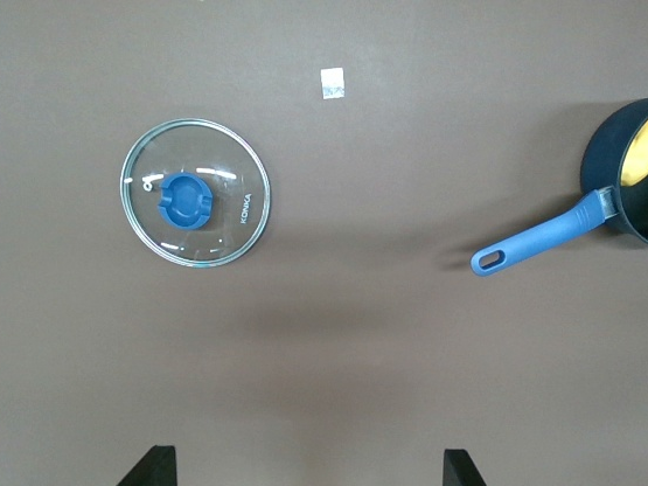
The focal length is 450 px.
Measure the sideways offset of the small white tag at pixel [333, 83] from the jaws. [cm]
Answer: Right: 0.1 cm.
Which side of the fingers is the lid at pixel [195, 208] on, and how far over? [cm]
Answer: Left: 14.9 cm.
Suppose you drive the end effector forward by 20 cm. Would you still come up short of the small white tag at pixel [333, 83]? Write 1 for yes and 0 for no.
Answer: 1
in gripper frame, up/down to the lid at pixel [195, 208]? [cm]
Answer: Up: 11.7 cm.
How far must the end effector move forward until its tips are level with the lid at pixel [195, 208]? [cm]
Answer: 34.0 cm.
